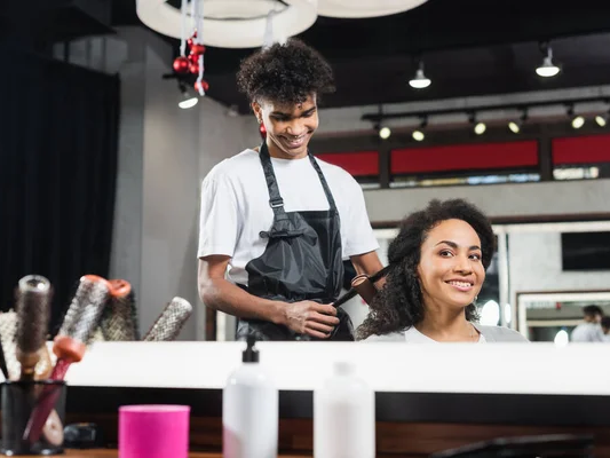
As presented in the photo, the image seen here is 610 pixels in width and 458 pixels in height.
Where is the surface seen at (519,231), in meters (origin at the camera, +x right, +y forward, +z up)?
(0.48, 1.73, -0.01)

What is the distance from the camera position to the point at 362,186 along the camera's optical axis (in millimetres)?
1861

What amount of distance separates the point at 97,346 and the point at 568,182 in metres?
1.13

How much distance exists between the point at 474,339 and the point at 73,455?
0.82 m

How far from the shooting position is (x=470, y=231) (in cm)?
172

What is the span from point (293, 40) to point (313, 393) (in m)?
0.93

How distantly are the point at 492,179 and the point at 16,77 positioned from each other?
5.39 ft

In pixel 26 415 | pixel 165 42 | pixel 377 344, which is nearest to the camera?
pixel 26 415

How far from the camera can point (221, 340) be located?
1.75m

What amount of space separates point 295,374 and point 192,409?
25 centimetres

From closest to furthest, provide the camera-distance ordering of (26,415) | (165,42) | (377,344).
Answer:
(26,415) → (377,344) → (165,42)

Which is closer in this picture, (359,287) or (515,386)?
(515,386)

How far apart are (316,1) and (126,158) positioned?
0.75 m

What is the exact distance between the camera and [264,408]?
4.02ft

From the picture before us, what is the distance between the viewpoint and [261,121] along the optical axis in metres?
1.87

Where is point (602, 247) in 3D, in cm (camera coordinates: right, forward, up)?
(65, 169, -4)

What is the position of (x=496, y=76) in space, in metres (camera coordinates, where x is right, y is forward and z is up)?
(0.46, 1.87, 0.37)

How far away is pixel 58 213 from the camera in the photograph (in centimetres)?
272

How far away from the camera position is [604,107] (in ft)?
5.72

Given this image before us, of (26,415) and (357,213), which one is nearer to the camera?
(26,415)

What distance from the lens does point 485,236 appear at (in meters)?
1.73

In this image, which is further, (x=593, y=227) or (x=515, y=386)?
(x=593, y=227)

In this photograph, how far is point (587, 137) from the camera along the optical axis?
71.0 inches
